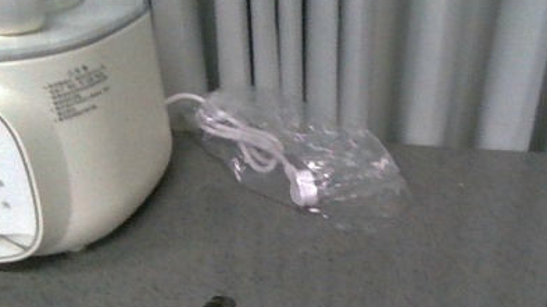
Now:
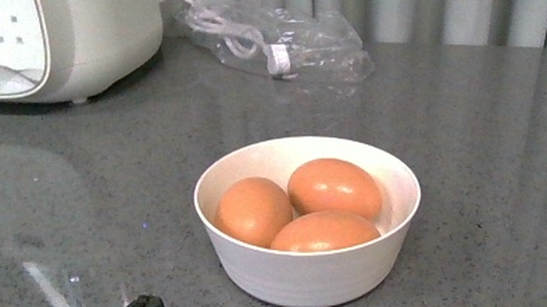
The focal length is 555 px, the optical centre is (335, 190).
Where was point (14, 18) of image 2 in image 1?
[0, 182]
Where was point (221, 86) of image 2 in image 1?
[238, 222]
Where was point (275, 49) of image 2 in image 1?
[301, 180]
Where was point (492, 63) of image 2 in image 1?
[538, 182]
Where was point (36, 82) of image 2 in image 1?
[26, 247]
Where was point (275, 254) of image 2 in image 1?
out of view
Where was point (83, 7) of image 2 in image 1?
[82, 160]
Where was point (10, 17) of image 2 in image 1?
out of view
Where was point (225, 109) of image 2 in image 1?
[244, 263]
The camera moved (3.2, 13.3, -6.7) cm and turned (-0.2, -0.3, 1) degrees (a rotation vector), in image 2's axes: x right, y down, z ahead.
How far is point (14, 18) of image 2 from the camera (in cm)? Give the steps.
In image 1: (0, 182)
Lens distortion: small
With the camera's turn undone = (0, 182) rotated by (0.2, 0.3, -1) degrees = (4, 186)
Disparity in y = 186 - 18 = 168 px
Pixels from centre = 186 - 190 = -4 px
Depth = (focal length · move down - pixels from centre · move ahead) / disparity = (555 · 13.3 - (-4) · (-6.7)) / 168 = (7381.5 - 26.8) / 168 = 7354.7 / 168 = 43.8 cm
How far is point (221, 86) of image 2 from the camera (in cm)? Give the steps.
In image 1: (238, 222)
Lens distortion: small
With the camera's turn undone = (238, 222) rotated by (0.2, 0.3, -1) degrees = (242, 222)
Disparity in y = 222 - 86 = 136 px
Pixels from centre = 222 - 190 = 32 px
Depth = (focal length · move down - pixels from centre · move ahead) / disparity = (555 · 13.3 - 32 · (-6.7)) / 136 = (7381.5 - (-214.4)) / 136 = 7595.9 / 136 = 55.9 cm
